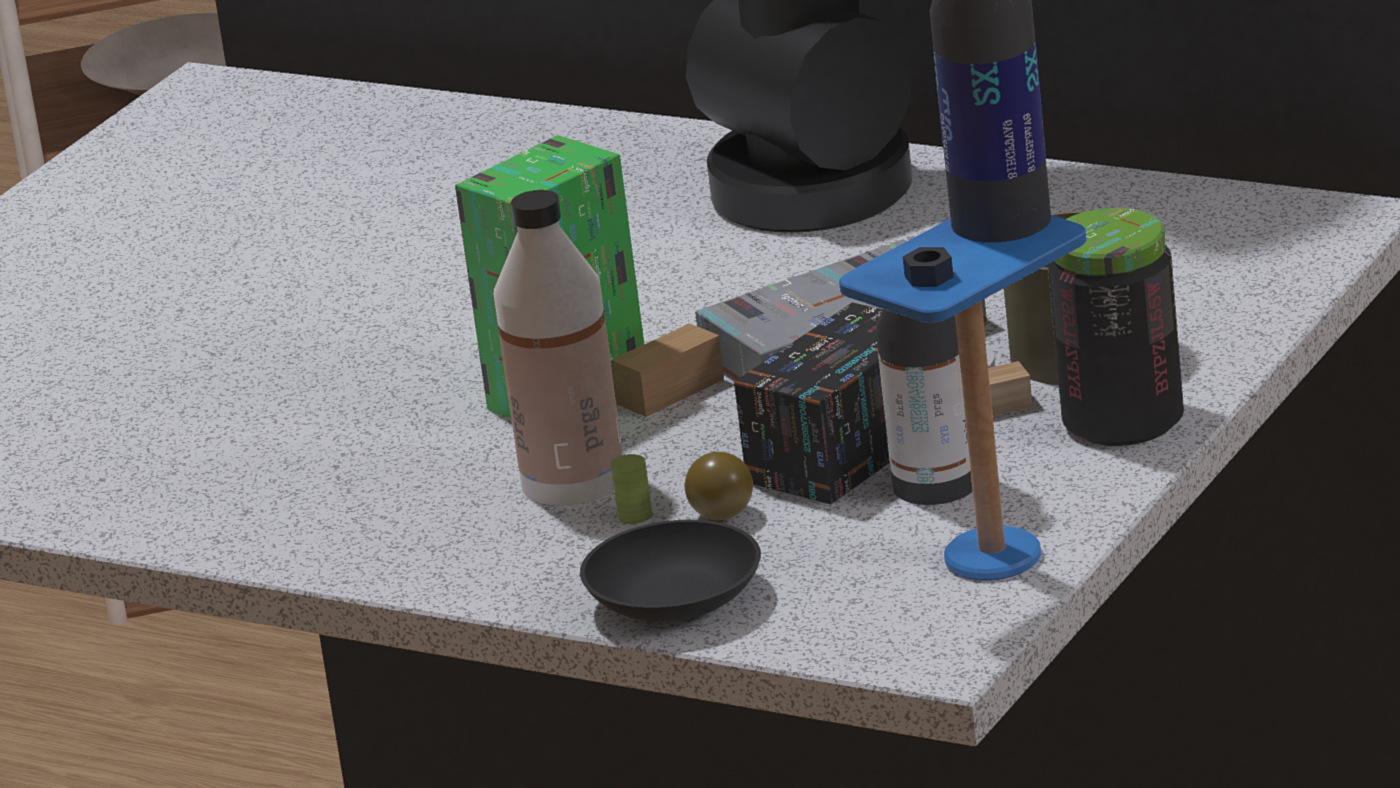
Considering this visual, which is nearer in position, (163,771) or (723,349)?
(723,349)

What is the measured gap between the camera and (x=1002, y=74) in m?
3.107

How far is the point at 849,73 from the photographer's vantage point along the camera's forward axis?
144.12 inches

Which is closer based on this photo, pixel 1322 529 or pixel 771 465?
pixel 771 465

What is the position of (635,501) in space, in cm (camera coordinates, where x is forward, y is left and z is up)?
(332.2, 4.0, -6.7)

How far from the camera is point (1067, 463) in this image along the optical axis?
131.34 inches

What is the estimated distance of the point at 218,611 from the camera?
333.9 cm

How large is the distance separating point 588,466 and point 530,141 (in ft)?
1.918

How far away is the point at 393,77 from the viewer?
4091 mm

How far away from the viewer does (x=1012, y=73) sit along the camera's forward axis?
3.110 meters

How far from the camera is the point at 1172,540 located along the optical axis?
3.931 meters

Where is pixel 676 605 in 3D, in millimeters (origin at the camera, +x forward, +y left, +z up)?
(3172, 14, -126)

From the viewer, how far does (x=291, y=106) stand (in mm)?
3996

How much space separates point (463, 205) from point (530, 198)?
0.423 feet

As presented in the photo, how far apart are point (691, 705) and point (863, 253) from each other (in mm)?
758

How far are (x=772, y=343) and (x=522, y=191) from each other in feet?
0.636

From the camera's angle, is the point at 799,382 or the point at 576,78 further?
the point at 576,78
